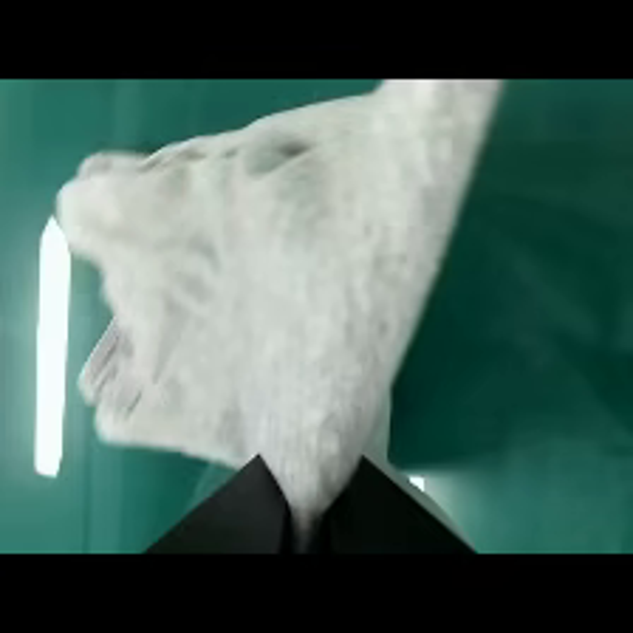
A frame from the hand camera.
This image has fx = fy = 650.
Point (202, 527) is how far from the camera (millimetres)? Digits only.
112
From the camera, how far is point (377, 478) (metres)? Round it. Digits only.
0.13
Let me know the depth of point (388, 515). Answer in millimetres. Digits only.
116
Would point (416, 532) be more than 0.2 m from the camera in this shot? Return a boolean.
false
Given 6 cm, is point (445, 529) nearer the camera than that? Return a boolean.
false
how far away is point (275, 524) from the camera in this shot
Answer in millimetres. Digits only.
114
